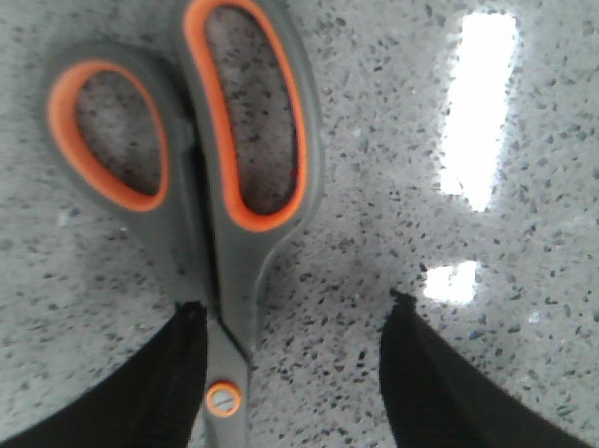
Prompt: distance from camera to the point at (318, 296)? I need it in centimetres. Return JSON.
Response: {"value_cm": 15.0}

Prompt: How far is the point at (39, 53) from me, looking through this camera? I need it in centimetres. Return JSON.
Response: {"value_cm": 14.0}

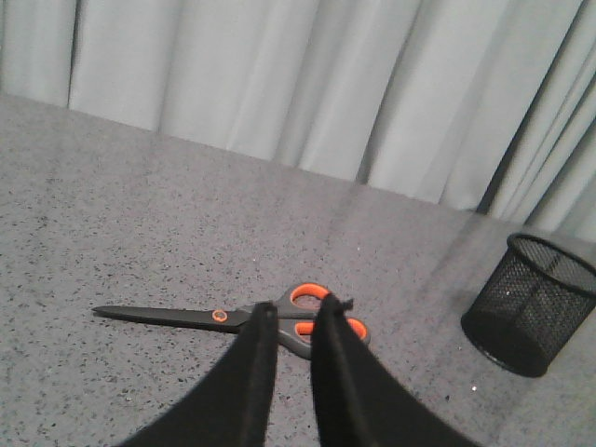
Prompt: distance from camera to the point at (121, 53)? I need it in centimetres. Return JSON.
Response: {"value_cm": 52.4}

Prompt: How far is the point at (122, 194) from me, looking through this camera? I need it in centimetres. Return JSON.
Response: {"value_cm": 42.8}

